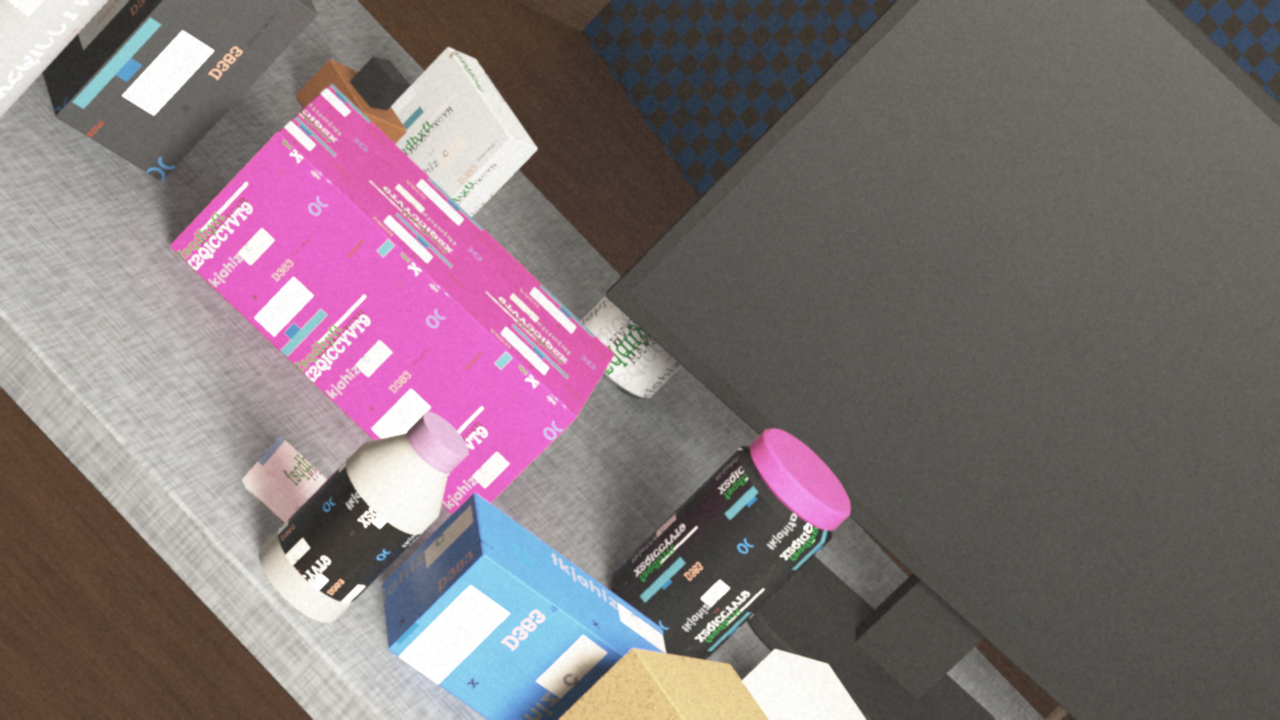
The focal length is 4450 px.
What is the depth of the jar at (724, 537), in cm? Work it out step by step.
Actual size ≈ 7.3 cm
Endpoints: (688, 499), (777, 591)
Apparent size = √((777 − 688)² + (591 − 499)²) = 128 px
Depth = focal length × actual size ÷ apparent size = 4450 × 7.3 ÷ 128 = 253.8 cm
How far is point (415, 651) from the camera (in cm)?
226.8
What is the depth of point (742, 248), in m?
2.677
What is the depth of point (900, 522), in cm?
272.8
